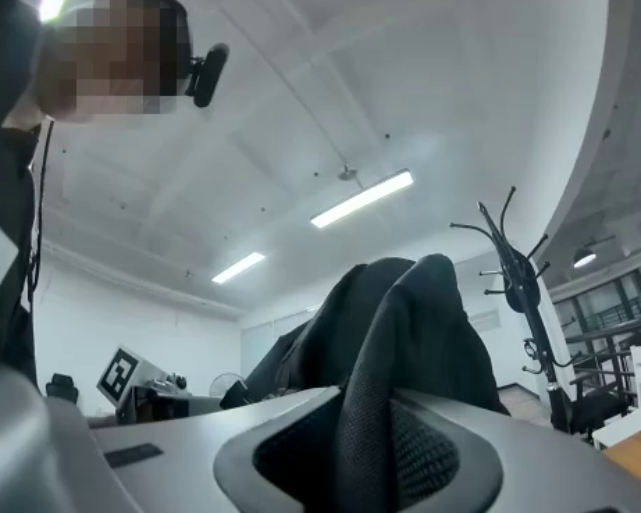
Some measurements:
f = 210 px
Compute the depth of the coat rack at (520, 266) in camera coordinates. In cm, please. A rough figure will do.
Around 54 cm.

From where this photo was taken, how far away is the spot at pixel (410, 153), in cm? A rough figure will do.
Around 238 cm.

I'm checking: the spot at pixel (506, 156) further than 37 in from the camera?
Yes.

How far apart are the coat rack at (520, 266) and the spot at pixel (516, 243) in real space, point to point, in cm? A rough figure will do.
Around 206 cm.

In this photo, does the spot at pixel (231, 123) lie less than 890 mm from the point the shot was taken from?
No.

